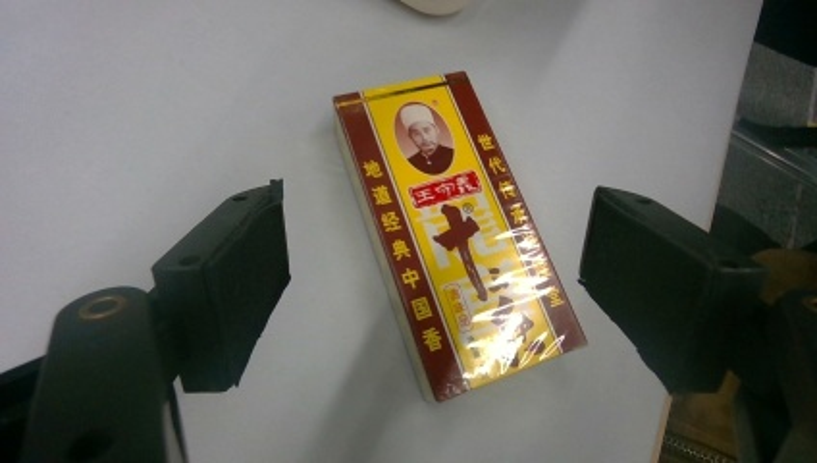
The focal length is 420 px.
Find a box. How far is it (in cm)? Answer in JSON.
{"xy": [484, 311], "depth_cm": 14.4}
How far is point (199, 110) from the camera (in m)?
0.179
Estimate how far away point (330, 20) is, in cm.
20.6
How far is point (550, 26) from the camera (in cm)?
22.9
